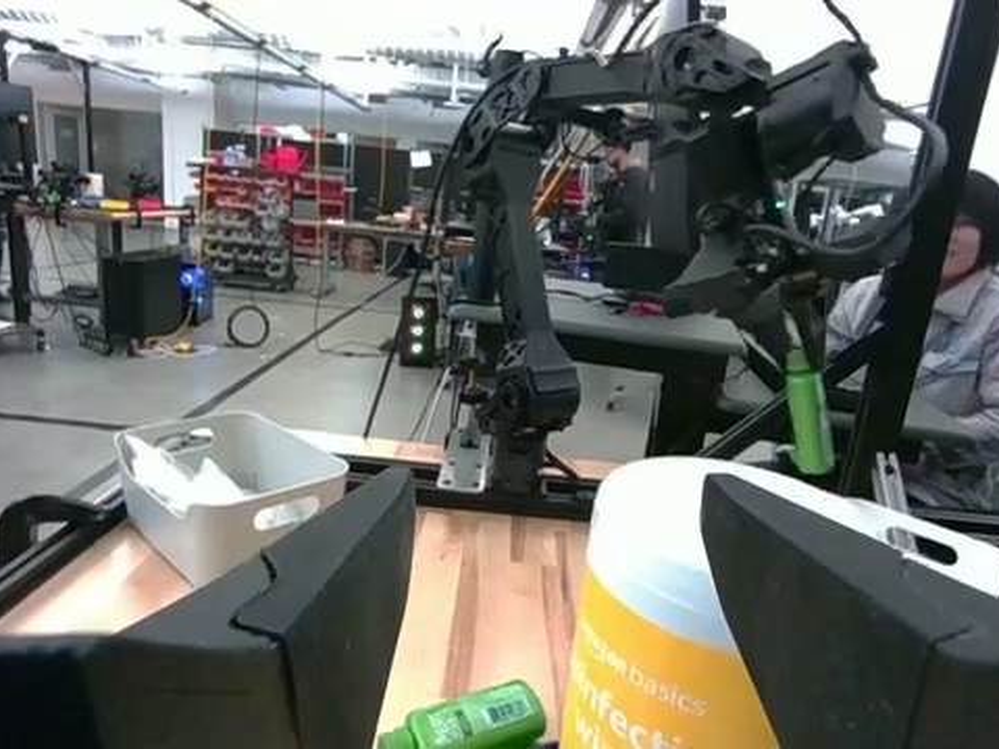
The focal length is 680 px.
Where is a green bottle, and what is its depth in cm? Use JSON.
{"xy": [490, 718], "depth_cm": 39.1}
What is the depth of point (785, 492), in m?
0.27
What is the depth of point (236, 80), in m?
4.63
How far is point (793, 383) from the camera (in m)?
0.54
